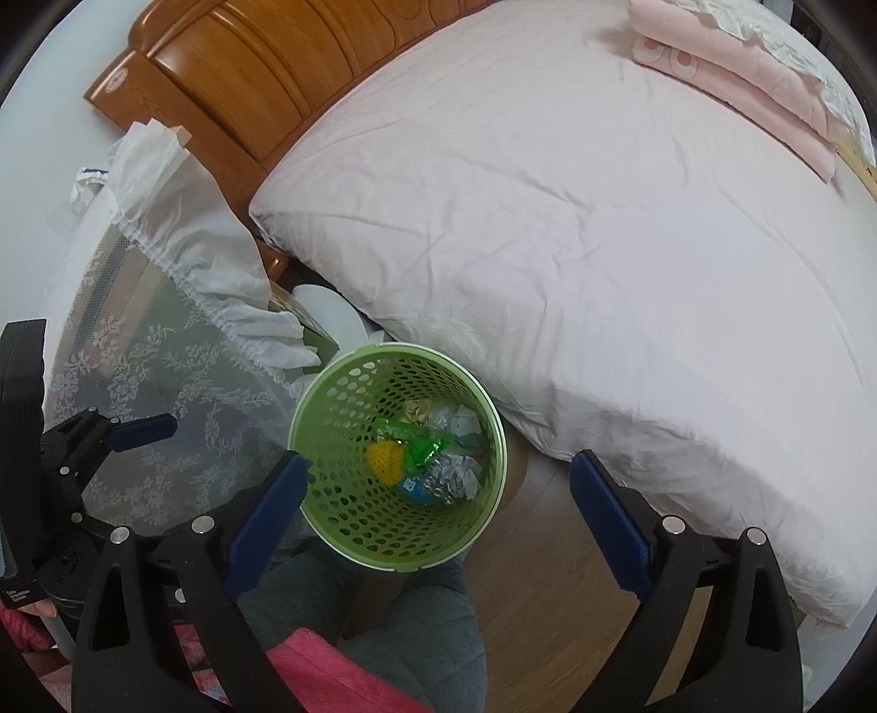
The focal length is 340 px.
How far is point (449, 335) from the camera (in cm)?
43.7
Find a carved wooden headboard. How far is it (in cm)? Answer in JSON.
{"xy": [251, 102], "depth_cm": 46.8}
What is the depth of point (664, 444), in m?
0.329
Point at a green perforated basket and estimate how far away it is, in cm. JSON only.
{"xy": [379, 528], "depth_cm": 42.9}
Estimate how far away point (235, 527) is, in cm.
6.5
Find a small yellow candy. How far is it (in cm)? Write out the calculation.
Position in the image: (385, 456)
Edges: (368, 463), (402, 463)
Apparent size = 402 − 368 = 34 px
Real size ≈ 5.8 cm
Distance = focal length × real size ÷ apparent size = 340 × 5.8 ÷ 34 = 58.0 cm
